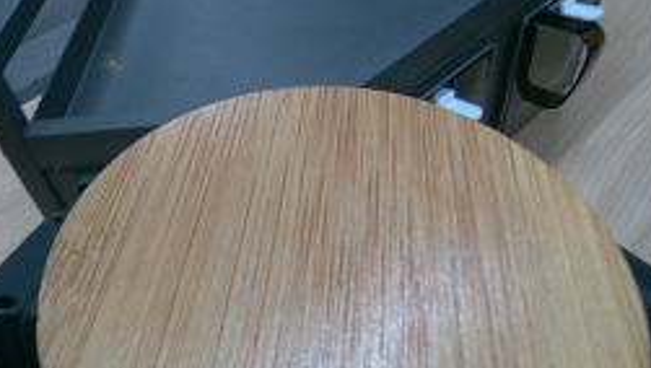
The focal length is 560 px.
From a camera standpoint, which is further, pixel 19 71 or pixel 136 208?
pixel 19 71

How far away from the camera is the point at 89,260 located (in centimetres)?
7.0

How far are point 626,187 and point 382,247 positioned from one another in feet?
1.209

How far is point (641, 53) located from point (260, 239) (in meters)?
0.508

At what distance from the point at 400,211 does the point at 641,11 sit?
0.548 metres

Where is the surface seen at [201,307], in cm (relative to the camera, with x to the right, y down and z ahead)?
(-1.5, 1.5, 6.6)

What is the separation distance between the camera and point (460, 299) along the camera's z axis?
7.0 centimetres

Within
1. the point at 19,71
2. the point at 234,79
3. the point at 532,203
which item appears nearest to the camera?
the point at 532,203

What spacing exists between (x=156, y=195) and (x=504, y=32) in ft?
0.886

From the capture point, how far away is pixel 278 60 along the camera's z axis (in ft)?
1.073

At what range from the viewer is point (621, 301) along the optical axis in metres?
0.073

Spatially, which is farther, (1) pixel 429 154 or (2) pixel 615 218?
(2) pixel 615 218

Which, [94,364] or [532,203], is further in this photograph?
[532,203]

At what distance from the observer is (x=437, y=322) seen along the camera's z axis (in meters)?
0.068

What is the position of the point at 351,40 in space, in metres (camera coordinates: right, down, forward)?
(0.014, -0.083, 0.336)

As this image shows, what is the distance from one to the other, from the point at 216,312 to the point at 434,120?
0.155 ft

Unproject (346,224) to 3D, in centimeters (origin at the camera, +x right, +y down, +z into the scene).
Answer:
(0.2, 0.5, 7.7)

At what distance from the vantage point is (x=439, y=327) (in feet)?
0.221

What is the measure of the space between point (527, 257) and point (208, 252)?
0.134ft

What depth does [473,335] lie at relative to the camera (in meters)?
0.067

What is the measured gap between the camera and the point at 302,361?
0.206ft

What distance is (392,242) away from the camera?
7.5cm

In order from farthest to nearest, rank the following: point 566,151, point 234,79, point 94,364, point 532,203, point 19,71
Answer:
point 19,71
point 566,151
point 234,79
point 532,203
point 94,364
